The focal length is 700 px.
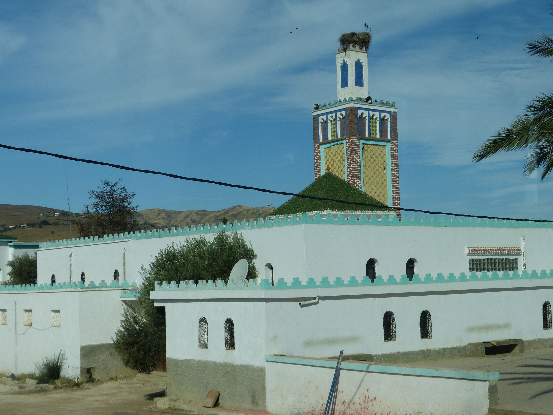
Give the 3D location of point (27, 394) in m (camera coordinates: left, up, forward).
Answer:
(9.55, -7.20, 27.30)

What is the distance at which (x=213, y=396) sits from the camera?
20368 mm

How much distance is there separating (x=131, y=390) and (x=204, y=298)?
7.56m

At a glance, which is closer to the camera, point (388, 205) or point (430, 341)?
point (430, 341)

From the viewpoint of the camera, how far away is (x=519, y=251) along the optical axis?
92.7 ft

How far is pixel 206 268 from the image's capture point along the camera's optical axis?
25514 millimetres

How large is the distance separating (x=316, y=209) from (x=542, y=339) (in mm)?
9659

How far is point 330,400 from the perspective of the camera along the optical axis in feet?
54.4

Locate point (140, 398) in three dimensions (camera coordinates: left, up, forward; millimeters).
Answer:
(4750, -6685, 24675)

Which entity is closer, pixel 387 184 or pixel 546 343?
pixel 546 343

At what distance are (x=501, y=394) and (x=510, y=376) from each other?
325 centimetres

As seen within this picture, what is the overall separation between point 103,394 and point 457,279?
44.4 feet

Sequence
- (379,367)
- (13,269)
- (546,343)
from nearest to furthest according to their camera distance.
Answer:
(379,367) < (546,343) < (13,269)

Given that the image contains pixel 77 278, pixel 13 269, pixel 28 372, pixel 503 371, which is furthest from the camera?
pixel 13 269

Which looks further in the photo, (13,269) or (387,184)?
(13,269)

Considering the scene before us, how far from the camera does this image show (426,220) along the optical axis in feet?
83.9

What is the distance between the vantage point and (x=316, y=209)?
27.5 m

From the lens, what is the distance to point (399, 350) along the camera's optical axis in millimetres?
21554

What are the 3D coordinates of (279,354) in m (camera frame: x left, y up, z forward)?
(-0.08, -3.99, 19.03)

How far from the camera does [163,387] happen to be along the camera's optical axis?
2617 cm

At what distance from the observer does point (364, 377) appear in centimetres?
1580

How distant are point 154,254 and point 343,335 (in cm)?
1226

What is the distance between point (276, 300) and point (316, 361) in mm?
2515
